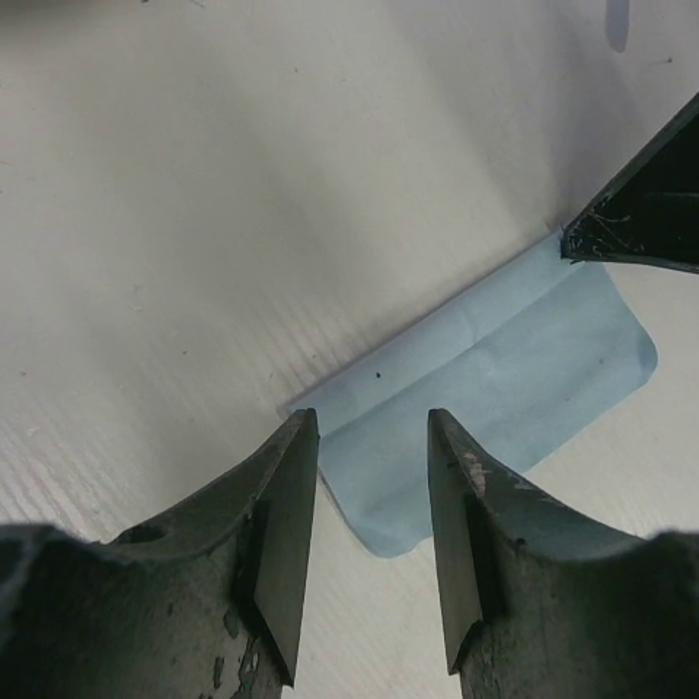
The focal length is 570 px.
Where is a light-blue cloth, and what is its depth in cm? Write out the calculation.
Location: (539, 348)
Edges: (425, 318), (524, 470)
Size in pixels = sqrt((524 - 425)^2 + (470 - 318)^2) = 181 px
True size: about 6.7 cm
Depth = focal length * true size / size in pixels = 570 * 6.7 / 181 = 21.1 cm
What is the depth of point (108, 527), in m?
0.16
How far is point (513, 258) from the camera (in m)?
0.21
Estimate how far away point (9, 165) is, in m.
0.15
